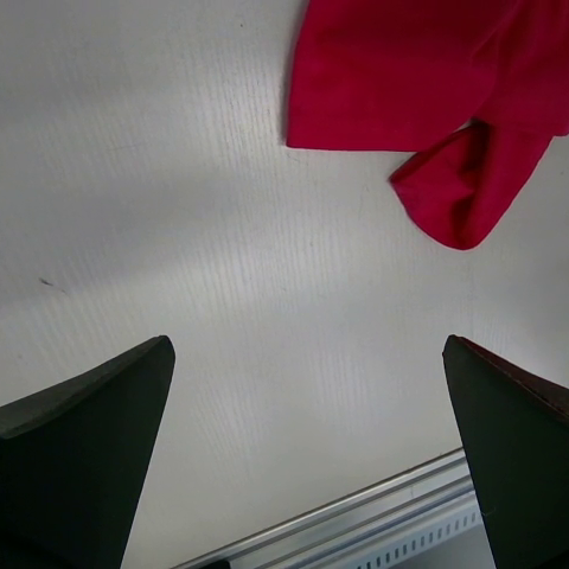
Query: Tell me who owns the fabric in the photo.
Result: I can't tell from the photo who owns the fabric.
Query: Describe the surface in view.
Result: It is a pale, whitish surface with a faint wood-grain texture and a metal rail along one edge.
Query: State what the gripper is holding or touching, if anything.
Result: The gripper isn't holding anything; its jaws are open and empty.
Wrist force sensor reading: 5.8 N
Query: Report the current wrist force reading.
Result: The wrist force sensor reads 5.8 N.
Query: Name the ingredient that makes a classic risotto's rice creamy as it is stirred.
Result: Starch from the rice
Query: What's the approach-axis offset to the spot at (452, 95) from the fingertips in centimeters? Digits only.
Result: 17.8
